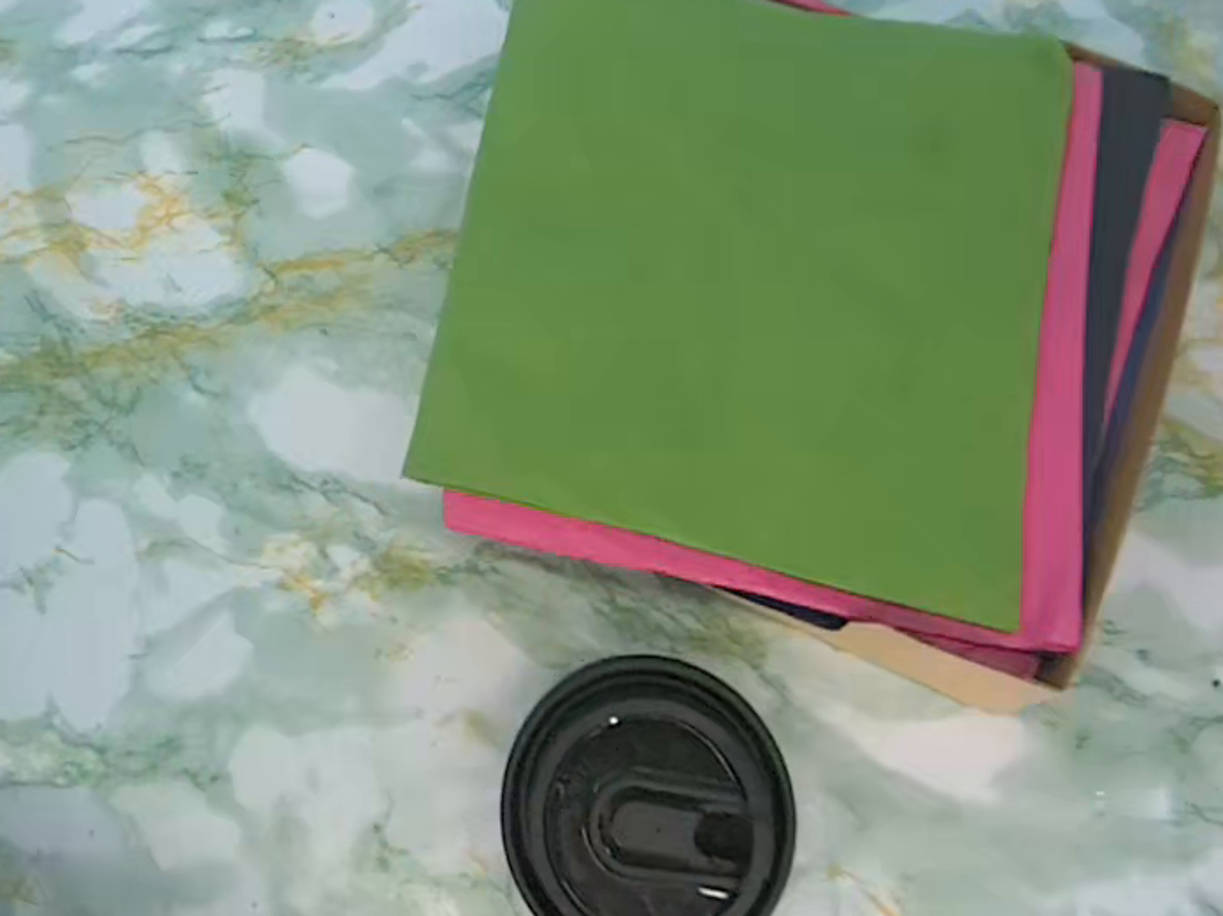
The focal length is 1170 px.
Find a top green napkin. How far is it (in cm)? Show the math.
Position in the image: (760, 206)
Endpoints: (467, 206), (1038, 337)
Size in the image = sqrt((1038 - 467)^2 + (337 - 206)^2) = 586 px
Physical size: about 19.4 cm
Distance from the camera = focal length * physical size / size in the image = 1170 * 19.4 / 586 = 38.7 cm
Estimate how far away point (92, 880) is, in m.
0.411
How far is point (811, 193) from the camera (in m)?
0.406
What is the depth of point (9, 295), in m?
0.490
